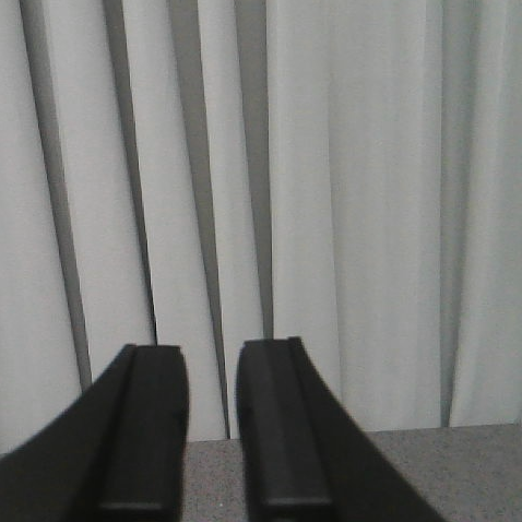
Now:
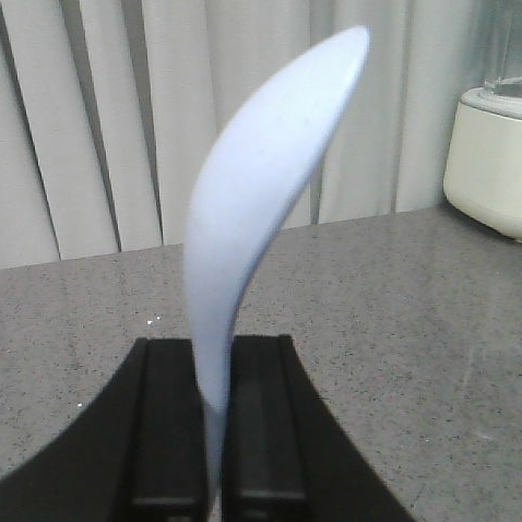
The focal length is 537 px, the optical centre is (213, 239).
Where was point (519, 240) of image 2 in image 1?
out of view
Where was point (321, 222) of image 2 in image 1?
[453, 425]
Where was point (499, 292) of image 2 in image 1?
out of view
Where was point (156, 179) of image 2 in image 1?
hidden
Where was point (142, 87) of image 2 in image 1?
[265, 277]
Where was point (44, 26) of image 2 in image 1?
[179, 222]
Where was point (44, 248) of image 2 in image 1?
hidden
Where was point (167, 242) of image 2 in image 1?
hidden
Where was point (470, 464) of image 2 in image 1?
out of view
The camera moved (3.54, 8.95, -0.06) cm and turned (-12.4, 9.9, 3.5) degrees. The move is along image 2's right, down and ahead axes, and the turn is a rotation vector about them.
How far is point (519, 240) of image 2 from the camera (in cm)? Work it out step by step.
Same point in image 1: out of view, so can't triangulate
Estimated depth ≈ 70.7 cm
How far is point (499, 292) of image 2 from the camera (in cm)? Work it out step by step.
Same point in image 1: out of view, so can't triangulate
Estimated depth ≈ 61.4 cm
